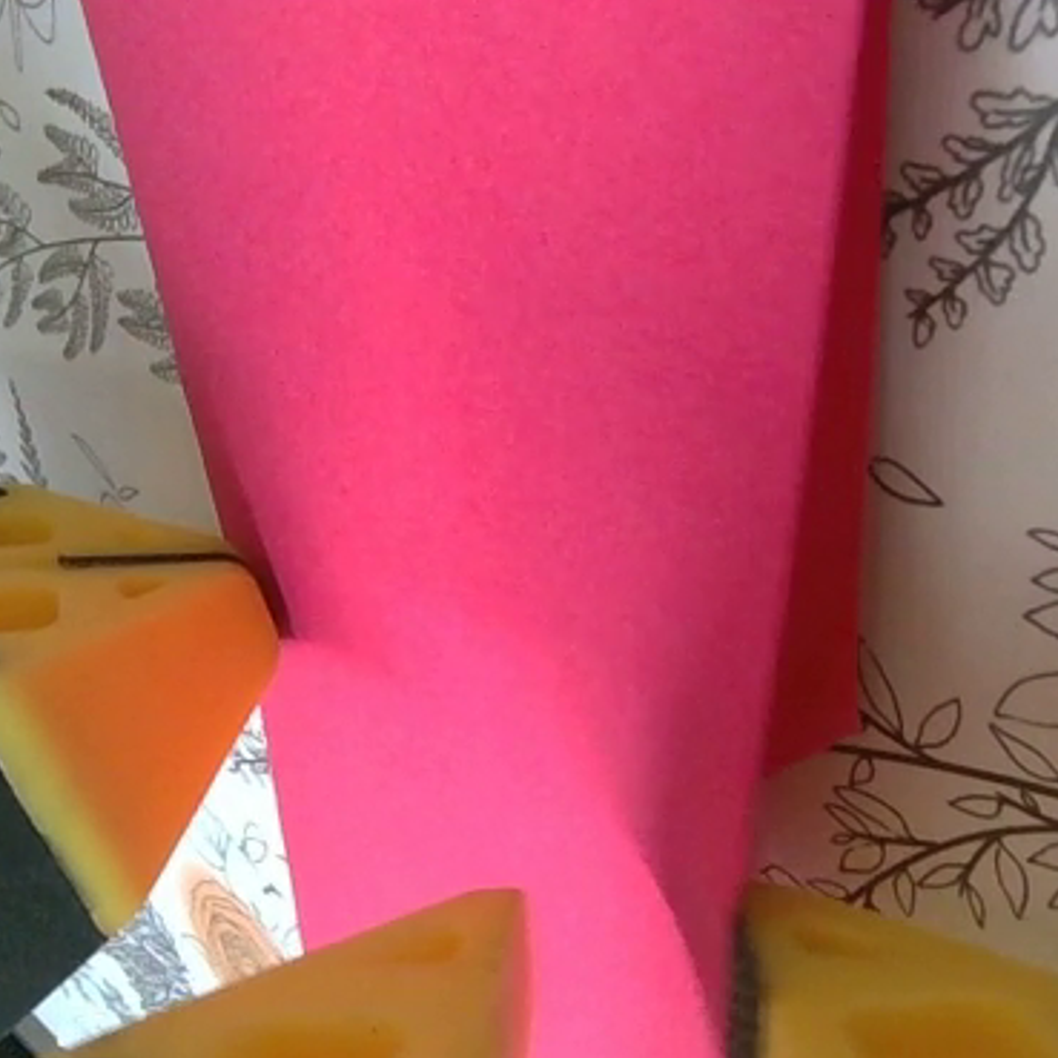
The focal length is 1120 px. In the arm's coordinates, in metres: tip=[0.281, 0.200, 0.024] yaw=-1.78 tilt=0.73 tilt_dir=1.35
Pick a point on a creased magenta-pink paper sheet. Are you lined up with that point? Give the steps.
Creased magenta-pink paper sheet: pixel (485, 98)
Where the gripper would land if it went straight down: (706, 863)
Gap right in the picture ≈ -0.023 m
Gap up in the picture ≈ 0.065 m
Picture right, in the arm's axes = (cos(yaw), sin(yaw)) = (cos(-1.78), sin(-1.78)) = (-0.208, -0.978)
Picture up, in the arm's axes = (-sin(yaw), cos(yaw)) = (0.978, -0.208)
Move = gap right * picture right + gap up * picture up = -0.023 * (-0.208, -0.978) + 0.065 * (0.978, -0.208) = (0.068, 0.009) m
Target = tip + move = (0.281, 0.200) + (0.068, 0.009) = (0.349, 0.209) m
Distance to move = sqrt(0.068^2 + 0.009^2) = 0.069 m
Lined up (within 0.02 m)? 0.069 >= 0.02, so no
